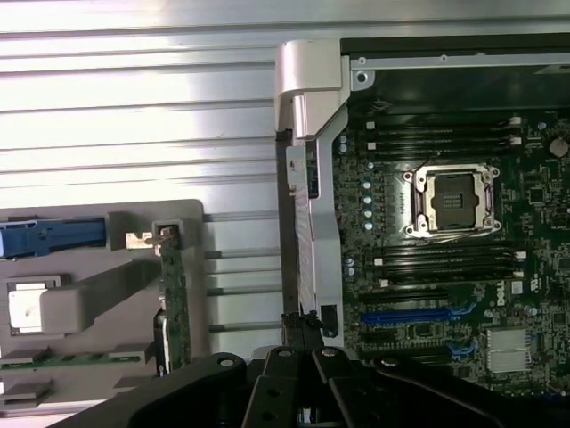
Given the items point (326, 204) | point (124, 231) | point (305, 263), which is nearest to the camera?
point (326, 204)

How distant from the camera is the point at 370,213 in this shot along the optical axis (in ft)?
1.156

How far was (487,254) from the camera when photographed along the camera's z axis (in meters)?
0.362

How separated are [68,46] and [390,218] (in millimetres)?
382

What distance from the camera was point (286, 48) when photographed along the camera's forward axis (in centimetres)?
20.7

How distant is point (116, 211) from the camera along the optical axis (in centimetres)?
36.9

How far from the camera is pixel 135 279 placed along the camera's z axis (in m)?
0.346

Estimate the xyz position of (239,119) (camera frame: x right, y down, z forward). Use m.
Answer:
(-0.048, -0.104, 0.372)

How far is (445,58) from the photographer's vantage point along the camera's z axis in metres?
0.209

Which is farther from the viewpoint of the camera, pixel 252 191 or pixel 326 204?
pixel 252 191

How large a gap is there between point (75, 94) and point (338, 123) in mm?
302

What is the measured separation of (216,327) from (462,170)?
0.307 meters

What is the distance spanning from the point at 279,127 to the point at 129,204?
0.604 ft

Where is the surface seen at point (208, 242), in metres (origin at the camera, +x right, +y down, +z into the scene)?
(-0.081, 0.027, 0.376)

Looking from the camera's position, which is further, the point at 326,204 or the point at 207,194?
the point at 207,194

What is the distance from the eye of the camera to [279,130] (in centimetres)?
31.5

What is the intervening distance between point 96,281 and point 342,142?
25.0cm

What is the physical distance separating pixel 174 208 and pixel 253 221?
0.085m

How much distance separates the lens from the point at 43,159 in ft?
1.211

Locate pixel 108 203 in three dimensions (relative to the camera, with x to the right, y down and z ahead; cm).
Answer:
(-18.7, -1.5, 37.0)

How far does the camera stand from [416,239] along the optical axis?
14.19 inches

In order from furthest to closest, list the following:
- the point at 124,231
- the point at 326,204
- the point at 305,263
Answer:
1. the point at 124,231
2. the point at 305,263
3. the point at 326,204
